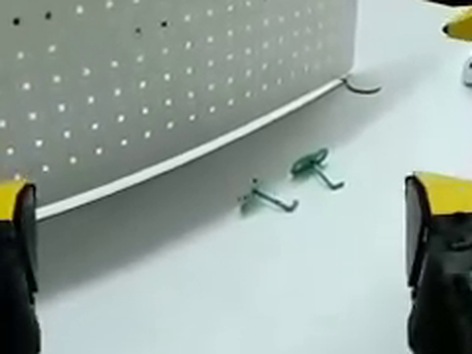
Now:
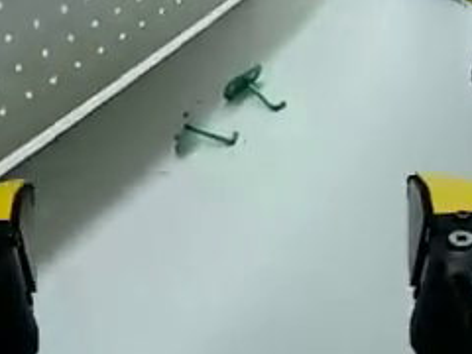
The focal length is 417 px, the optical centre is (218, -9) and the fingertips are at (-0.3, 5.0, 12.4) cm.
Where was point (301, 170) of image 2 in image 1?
[347, 238]
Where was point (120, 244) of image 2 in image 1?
[174, 277]
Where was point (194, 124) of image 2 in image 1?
[260, 189]
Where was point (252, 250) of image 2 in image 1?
[291, 296]
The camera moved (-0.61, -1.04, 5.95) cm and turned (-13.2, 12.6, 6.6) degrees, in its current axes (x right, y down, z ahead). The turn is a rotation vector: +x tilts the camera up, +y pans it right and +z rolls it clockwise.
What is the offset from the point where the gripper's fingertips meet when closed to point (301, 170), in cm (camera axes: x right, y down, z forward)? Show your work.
Same point in image 1: (347, 238)
Lens distortion: too large to triangulate
Depth ≈ 27.8 cm
Right of the camera ≈ 6.1 cm
Down from the camera ≈ 13.0 cm
From the fingertips = (right, down, depth) - fingertips = (6.1, 13.0, 27.8) - (-0.3, 5.0, 12.4) = (6.4, 8.0, 15.4) cm
Would the fingertips close on that exact spot? no
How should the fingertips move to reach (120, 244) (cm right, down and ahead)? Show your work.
Same point in image 1: (174, 277)
Lens distortion: too large to triangulate
Depth ≈ 22.7 cm
Right of the camera ≈ -6.2 cm
Down from the camera ≈ 16.3 cm
From the fingertips = (right, down, depth) - fingertips = (-6.2, 16.3, 22.7) - (-0.3, 5.0, 12.4) = (-5.9, 11.3, 10.3) cm
Would the fingertips close on that exact spot? no
